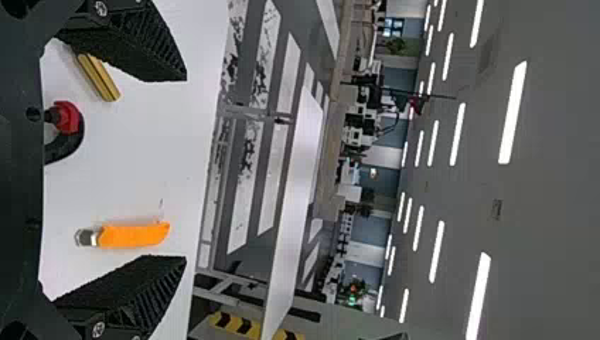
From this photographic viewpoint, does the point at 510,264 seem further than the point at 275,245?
Yes

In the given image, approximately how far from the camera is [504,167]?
3.765m

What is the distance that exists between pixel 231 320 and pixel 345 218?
10.876 m

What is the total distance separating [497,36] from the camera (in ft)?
15.802

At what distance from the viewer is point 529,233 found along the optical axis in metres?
2.980

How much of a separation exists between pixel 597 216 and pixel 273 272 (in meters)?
2.424

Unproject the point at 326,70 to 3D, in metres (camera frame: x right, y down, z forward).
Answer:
(0.471, -1.783, 5.554)

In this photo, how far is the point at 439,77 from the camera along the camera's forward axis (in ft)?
27.872

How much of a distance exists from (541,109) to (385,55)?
30.955 ft

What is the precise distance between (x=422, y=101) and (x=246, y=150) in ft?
15.339

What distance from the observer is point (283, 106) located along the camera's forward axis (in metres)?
3.466

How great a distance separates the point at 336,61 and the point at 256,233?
4.213 meters

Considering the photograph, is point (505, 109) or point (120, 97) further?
point (505, 109)

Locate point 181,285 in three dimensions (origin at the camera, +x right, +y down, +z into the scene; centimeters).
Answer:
(-23.4, 23.2, 60.5)

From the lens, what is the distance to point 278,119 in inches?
69.15

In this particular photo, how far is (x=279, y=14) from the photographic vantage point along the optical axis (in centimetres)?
285.4

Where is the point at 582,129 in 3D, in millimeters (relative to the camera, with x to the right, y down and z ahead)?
(2327, -322, 2510)

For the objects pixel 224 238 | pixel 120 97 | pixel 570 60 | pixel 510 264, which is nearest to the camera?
pixel 120 97

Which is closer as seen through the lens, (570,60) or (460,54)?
(570,60)

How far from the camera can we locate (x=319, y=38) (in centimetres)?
458.7

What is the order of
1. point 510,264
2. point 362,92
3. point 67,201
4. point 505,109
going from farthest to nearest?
point 362,92 > point 505,109 > point 510,264 > point 67,201

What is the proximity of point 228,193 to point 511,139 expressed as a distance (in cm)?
338.3

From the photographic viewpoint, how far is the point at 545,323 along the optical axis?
2537mm
